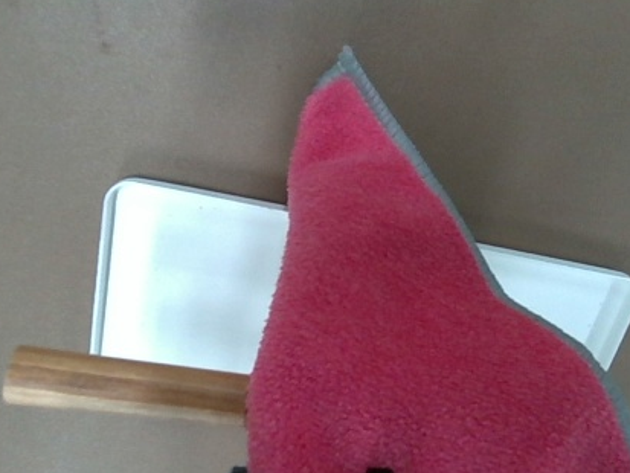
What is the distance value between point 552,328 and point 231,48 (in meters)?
0.146

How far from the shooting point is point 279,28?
217 millimetres

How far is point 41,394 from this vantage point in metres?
0.147

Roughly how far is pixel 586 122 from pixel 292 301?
155 mm

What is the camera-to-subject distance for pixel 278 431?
0.138m

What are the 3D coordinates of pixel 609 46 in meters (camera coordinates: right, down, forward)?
(0.115, -0.074, 0.229)

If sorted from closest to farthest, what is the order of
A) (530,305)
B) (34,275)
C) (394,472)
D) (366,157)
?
(394,472), (366,157), (34,275), (530,305)

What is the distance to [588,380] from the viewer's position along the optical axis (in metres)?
0.160

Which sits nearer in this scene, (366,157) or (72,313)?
(366,157)

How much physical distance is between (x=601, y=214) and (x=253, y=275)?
15.4cm

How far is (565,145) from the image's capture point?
9.51 inches

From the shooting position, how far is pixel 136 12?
0.212 metres

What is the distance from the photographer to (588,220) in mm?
254

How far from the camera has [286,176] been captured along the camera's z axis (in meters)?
0.237

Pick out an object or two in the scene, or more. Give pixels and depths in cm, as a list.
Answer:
- wooden sticks (130, 380): 15.2 cm

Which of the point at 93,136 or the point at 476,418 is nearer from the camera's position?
the point at 476,418

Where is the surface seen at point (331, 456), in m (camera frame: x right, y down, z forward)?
(0.004, 0.052, 0.137)

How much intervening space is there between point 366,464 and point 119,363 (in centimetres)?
6.9
